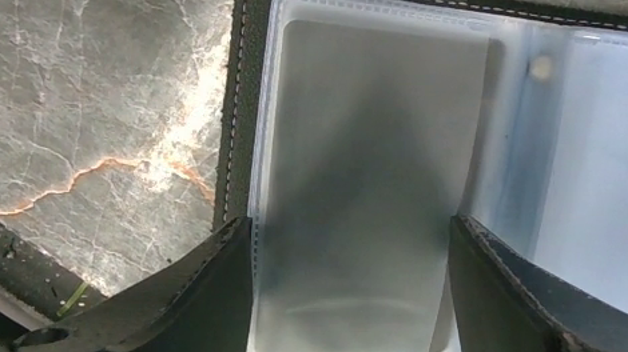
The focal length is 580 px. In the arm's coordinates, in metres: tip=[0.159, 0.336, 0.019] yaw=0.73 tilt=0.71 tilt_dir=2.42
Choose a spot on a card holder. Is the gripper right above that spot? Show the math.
Card holder: pixel (625, 143)
Spot straight below the gripper: (353, 227)
Error right in the picture ≈ 0.067 m
Error up in the picture ≈ 0.023 m
Picture right, in the arm's axes = (cos(yaw), sin(yaw)) = (cos(0.73), sin(0.73)) = (0.745, 0.667)
Picture up, in the arm's axes = (-sin(yaw), cos(yaw)) = (-0.667, 0.745)
Move = error right × picture right + error up × picture up = 0.067 × (0.745, 0.667) + 0.023 × (-0.667, 0.745) = (0.035, 0.062) m
Target = tip + move = (0.159, 0.336) + (0.035, 0.062) = (0.194, 0.398) m
Distance to move = √(0.035² + 0.062²) = 0.071 m
Lined up (within 0.02 m)? 0.071 ≥ 0.02, so no
